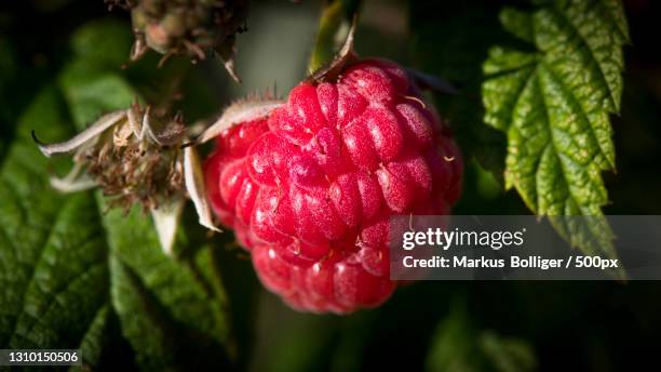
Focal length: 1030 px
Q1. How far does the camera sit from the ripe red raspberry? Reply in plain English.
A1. Approximately 3 inches.

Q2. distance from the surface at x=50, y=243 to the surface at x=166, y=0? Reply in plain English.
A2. Just about 1 inch.

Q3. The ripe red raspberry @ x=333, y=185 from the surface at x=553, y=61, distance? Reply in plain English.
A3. My estimate is 1 inch.

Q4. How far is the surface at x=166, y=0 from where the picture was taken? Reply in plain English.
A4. Approximately 3 inches.

